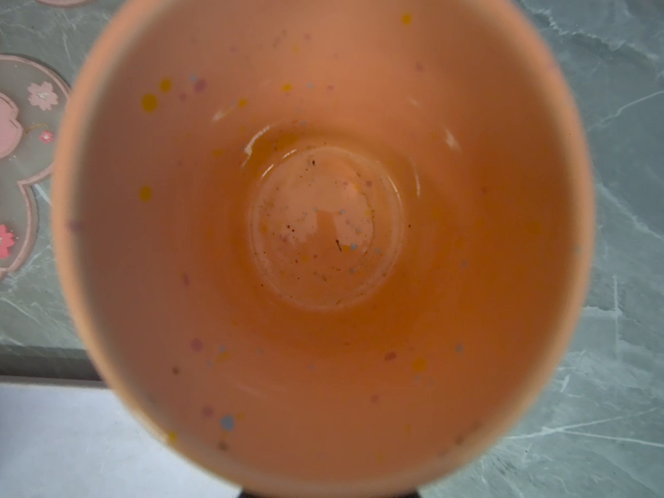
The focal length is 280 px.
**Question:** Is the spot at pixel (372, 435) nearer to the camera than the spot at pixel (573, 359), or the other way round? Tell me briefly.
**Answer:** That would be the spot at pixel (372, 435).

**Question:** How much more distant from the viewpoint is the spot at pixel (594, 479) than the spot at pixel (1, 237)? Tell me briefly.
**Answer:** By about 3.2 cm.

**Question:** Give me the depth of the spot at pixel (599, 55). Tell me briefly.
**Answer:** Looks like 17.3 cm.

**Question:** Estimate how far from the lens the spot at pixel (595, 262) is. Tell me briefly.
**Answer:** About 17.9 cm from the camera.

